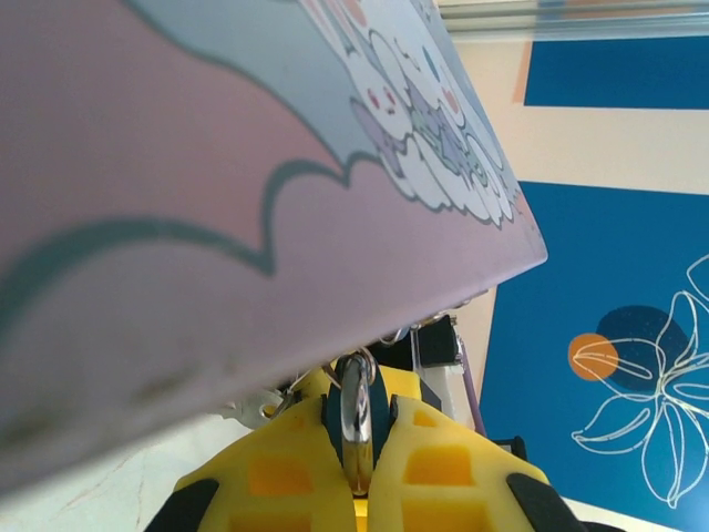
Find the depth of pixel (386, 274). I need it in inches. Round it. 3 in
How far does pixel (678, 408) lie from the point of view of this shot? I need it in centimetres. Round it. 53 cm
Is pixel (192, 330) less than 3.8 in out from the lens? yep
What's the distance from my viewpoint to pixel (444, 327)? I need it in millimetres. 206 mm
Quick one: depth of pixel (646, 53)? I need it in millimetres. 584 mm
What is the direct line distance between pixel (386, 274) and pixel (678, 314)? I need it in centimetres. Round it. 61 cm
